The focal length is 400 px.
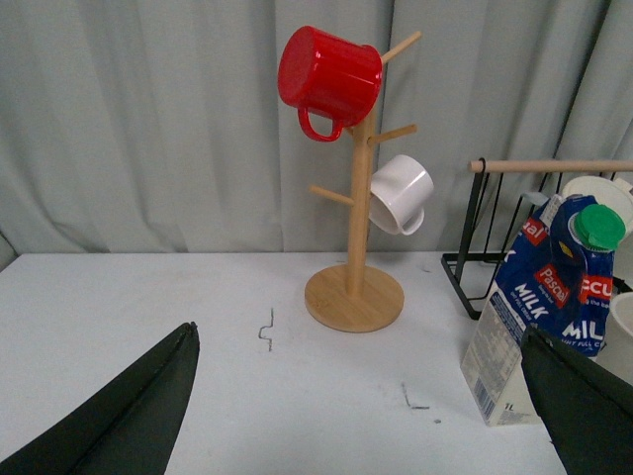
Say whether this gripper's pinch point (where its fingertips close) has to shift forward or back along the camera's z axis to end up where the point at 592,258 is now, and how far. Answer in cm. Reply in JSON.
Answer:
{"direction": "forward", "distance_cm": 16.3}

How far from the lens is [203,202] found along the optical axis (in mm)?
531

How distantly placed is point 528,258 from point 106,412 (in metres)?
0.34

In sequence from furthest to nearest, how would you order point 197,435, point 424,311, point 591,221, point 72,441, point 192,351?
point 424,311, point 197,435, point 591,221, point 192,351, point 72,441

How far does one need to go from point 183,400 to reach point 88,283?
53.1 centimetres

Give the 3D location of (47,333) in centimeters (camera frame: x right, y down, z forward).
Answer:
(-31.4, 10.6, 45.8)

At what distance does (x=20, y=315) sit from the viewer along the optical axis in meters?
0.48

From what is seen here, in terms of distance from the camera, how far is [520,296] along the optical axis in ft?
1.07

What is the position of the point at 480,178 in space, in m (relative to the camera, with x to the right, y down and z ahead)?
(0.186, -0.074, 0.446)

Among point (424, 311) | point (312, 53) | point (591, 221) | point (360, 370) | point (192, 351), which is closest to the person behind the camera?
point (192, 351)

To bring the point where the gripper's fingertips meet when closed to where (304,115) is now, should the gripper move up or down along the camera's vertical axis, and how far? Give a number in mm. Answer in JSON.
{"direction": "up", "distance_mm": 132}

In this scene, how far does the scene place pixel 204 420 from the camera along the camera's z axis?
0.36 meters

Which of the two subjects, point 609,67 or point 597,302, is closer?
point 597,302

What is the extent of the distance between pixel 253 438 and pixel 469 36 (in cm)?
45.7

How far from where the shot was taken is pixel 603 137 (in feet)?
1.58

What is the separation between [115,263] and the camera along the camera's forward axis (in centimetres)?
58.3

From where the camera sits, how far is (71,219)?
21.80 inches

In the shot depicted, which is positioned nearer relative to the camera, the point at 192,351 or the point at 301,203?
the point at 192,351

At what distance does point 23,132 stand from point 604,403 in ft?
1.96

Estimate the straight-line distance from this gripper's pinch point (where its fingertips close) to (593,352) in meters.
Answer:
0.27

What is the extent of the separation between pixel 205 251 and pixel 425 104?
371mm

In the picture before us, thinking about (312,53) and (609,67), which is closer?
(312,53)

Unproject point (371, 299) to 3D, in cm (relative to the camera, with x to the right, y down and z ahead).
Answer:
(6.8, 6.9, 48.8)

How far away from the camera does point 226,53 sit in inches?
16.82

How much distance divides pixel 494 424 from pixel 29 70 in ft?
1.98

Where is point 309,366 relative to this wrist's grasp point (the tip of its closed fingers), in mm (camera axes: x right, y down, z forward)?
(-16, 107, 313)

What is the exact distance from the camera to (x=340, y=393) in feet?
1.26
